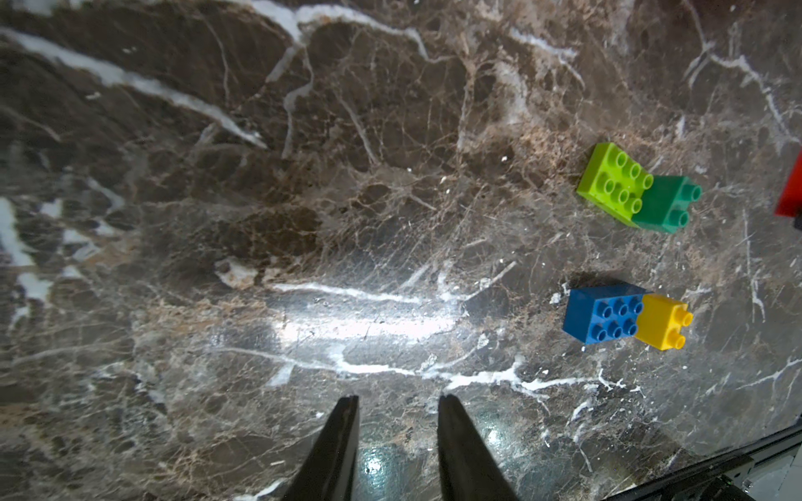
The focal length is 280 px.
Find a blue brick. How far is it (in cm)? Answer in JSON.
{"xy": [602, 314], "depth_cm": 18.7}
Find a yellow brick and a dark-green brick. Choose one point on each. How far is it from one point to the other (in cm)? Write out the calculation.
Yellow brick: at (661, 320), depth ≈ 19.4 cm
Dark-green brick: at (664, 203), depth ≈ 17.9 cm
Gap in the image plane ≈ 7.4 cm
Depth gap = 19.4 − 17.9 = 1.5 cm
Straight-line distance = √(gap in the image plane² + depth gap²) = √(7.4² + 1.5²) = 7.6 cm
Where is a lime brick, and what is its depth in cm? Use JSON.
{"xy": [614, 182], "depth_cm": 17.9}
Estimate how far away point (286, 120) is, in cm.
12.1
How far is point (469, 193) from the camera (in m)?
0.16
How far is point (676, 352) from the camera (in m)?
0.28
